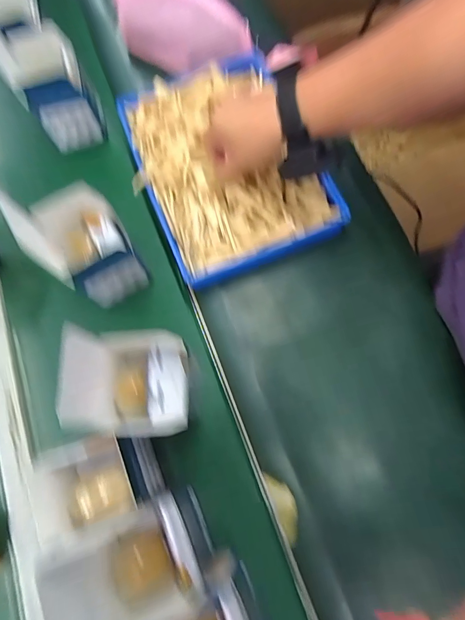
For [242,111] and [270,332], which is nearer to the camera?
[242,111]

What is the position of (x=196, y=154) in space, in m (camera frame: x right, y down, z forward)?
(-0.051, -0.217, 0.511)

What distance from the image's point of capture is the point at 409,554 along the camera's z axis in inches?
16.04

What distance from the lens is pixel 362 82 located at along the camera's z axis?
350 mm

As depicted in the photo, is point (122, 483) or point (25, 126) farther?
point (25, 126)

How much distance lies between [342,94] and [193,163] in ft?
0.731

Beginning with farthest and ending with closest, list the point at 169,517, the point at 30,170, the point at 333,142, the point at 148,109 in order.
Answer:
the point at 30,170
the point at 148,109
the point at 333,142
the point at 169,517

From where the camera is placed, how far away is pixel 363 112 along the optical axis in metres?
0.363

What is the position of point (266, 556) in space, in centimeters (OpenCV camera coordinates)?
(5.8, 41.5, 61.6)

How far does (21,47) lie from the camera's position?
51.9 centimetres

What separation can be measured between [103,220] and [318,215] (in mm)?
275

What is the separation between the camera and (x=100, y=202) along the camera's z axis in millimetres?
442

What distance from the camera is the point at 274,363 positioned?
491 millimetres

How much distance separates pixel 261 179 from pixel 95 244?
0.228m

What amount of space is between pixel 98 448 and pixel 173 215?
310mm

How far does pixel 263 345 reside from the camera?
19.37 inches

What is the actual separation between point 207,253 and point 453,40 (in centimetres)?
32.7

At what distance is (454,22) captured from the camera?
1.016 feet

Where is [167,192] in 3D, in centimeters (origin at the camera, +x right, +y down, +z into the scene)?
(-9.1, -16.5, 51.5)

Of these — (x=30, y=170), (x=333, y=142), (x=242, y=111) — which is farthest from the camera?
(x=30, y=170)

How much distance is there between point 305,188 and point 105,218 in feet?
0.850

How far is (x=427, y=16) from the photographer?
12.50 inches

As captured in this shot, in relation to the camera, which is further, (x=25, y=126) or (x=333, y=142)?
(x=25, y=126)
